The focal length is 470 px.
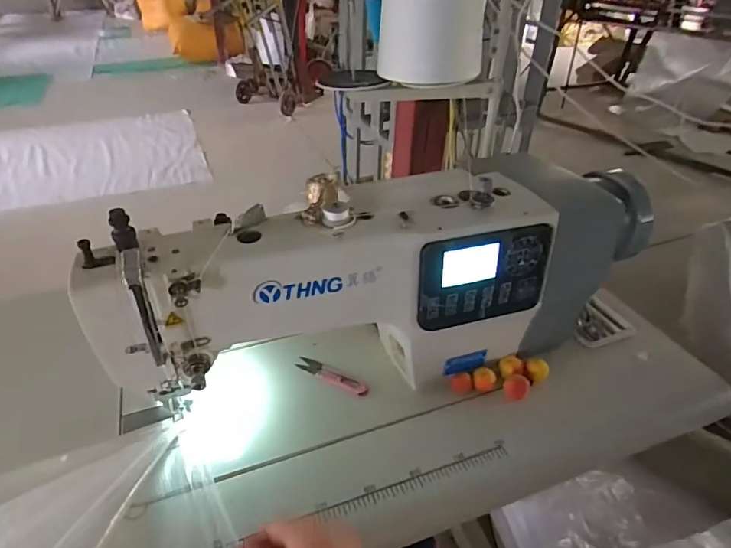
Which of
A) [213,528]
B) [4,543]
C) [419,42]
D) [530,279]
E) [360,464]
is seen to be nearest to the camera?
[4,543]

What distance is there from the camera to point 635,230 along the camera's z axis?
545mm

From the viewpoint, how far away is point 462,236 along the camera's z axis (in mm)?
461

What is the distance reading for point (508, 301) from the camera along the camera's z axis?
0.512 metres

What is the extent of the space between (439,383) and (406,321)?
0.407 feet

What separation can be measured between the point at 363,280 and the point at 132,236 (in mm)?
209

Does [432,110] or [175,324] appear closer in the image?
[175,324]

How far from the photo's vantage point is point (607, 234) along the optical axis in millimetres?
543

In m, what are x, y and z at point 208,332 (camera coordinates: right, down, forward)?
(-0.145, 0.054, 0.432)

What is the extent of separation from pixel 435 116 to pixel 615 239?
2.100 ft

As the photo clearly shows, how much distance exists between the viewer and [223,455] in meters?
0.543

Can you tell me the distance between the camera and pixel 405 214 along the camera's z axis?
1.535ft

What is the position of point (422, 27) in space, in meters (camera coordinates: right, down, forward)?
(0.081, -0.355, 0.685)

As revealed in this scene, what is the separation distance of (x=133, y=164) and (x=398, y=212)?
258.0 centimetres

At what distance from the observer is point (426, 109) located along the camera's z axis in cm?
109.2

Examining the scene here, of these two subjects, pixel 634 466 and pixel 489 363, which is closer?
pixel 489 363

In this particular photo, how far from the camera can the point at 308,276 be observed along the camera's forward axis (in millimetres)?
434

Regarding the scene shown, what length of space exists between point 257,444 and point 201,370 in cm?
16.3

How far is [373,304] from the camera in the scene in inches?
18.46

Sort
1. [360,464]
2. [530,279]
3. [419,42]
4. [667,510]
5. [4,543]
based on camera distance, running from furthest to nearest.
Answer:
1. [667,510]
2. [419,42]
3. [360,464]
4. [530,279]
5. [4,543]

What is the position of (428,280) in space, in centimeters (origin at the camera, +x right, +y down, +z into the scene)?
(6.1, 0.6, 46.8)

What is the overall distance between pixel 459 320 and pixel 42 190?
2567 millimetres
